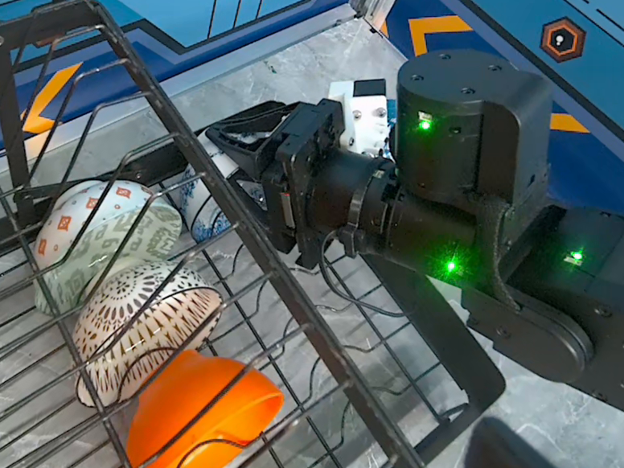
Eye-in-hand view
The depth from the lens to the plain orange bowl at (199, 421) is 13.9 inches.
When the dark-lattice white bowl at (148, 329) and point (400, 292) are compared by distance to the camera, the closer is the dark-lattice white bowl at (148, 329).
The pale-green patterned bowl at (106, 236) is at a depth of 13.7 inches.
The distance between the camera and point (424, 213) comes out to 12.7 inches.
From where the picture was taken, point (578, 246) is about 11.5 inches away.
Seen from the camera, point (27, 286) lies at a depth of 16.3 inches.
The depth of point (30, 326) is 15.9 inches.
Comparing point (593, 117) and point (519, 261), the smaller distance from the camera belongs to point (519, 261).
